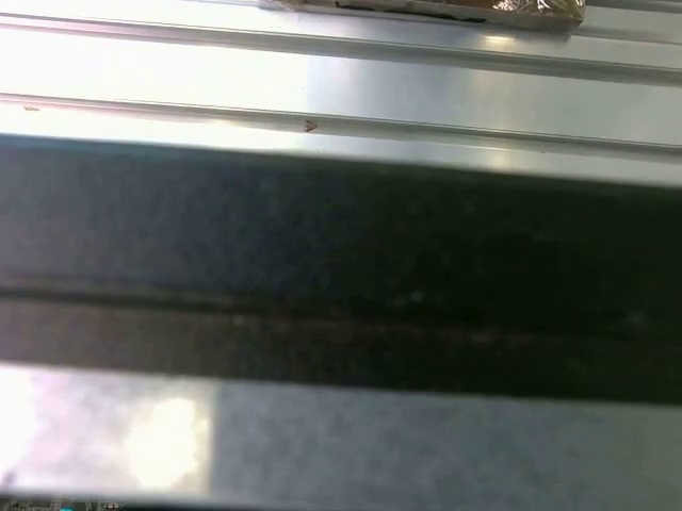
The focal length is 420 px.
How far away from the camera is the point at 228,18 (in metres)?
0.205

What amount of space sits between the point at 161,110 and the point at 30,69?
0.065 meters

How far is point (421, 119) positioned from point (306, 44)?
0.221 ft

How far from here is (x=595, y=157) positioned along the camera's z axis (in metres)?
0.209

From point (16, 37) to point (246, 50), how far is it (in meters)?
0.110

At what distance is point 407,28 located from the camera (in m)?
0.207

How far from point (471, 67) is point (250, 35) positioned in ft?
0.361

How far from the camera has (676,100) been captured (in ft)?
0.688

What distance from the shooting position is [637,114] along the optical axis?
0.208 m

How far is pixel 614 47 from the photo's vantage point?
21.1cm

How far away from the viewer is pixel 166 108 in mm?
202

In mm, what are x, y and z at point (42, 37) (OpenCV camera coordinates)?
(-143, -108, 202)

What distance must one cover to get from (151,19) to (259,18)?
52 millimetres

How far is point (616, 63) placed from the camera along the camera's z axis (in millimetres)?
210

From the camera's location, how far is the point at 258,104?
0.668ft

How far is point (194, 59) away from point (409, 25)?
0.350 feet

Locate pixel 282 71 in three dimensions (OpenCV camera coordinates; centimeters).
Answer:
(-2.7, -9.2, 20.5)

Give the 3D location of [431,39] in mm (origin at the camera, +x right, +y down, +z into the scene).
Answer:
(46, -109, 207)
